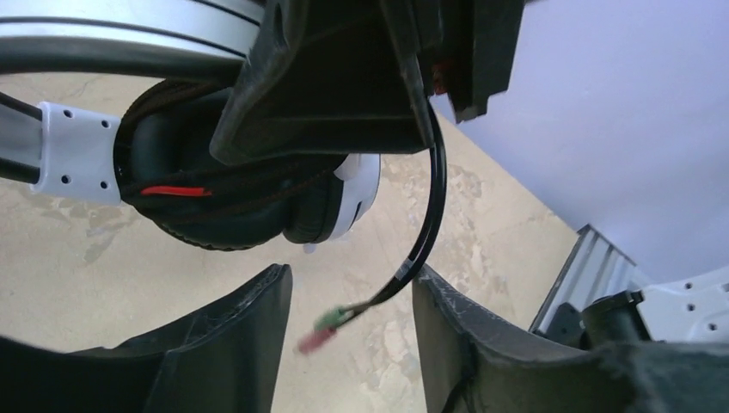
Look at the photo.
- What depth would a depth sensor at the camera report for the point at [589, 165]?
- about 591 mm
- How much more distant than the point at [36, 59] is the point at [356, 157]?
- about 109 mm
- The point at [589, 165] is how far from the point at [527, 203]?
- about 111 mm
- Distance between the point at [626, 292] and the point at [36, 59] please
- about 423 mm
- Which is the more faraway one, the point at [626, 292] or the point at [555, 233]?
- the point at [555, 233]
